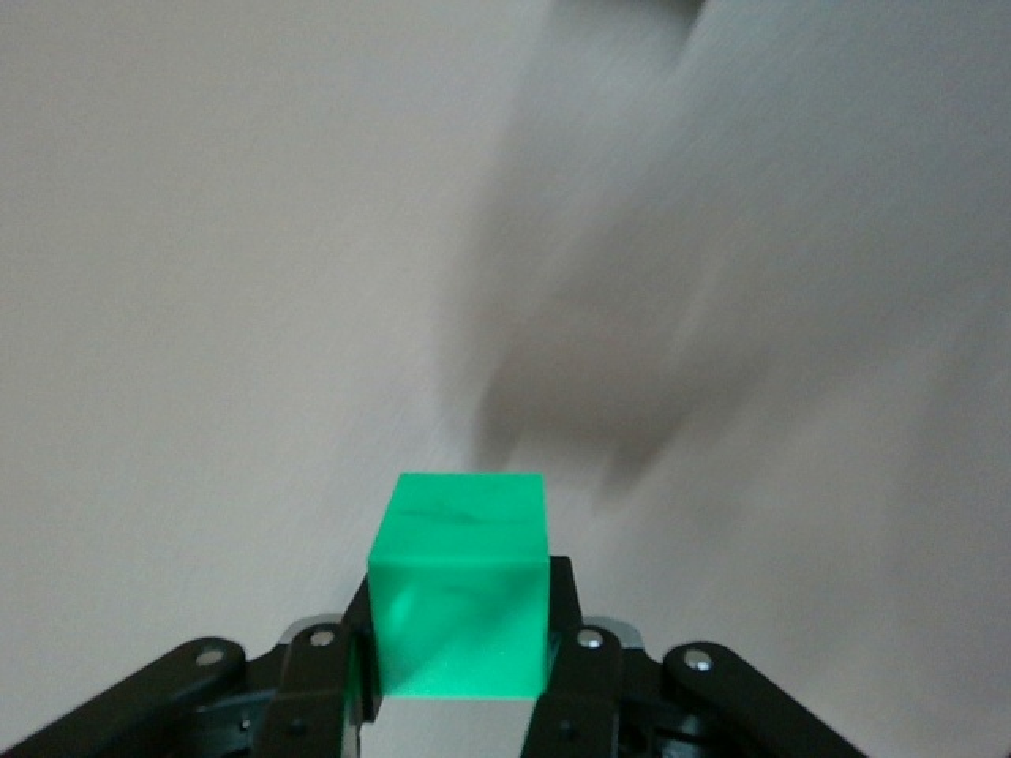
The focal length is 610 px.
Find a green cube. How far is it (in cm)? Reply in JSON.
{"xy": [460, 586], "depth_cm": 11.4}
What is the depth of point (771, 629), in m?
0.195
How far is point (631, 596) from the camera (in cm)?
20.2
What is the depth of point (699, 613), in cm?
19.9
